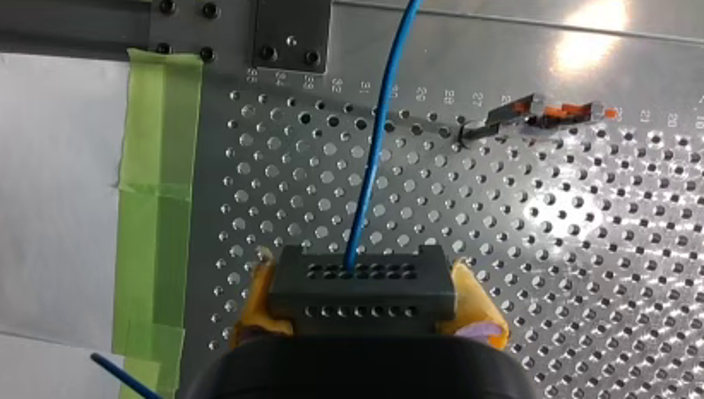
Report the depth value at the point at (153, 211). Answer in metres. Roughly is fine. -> About 0.37 m from the camera.
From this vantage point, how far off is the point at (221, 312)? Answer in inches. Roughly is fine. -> I'd estimate 15 in.
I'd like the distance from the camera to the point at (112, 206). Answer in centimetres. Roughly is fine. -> It's roughly 37 cm from the lens.
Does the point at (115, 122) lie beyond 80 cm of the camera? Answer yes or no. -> no
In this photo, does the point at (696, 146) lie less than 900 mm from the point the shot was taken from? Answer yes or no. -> yes
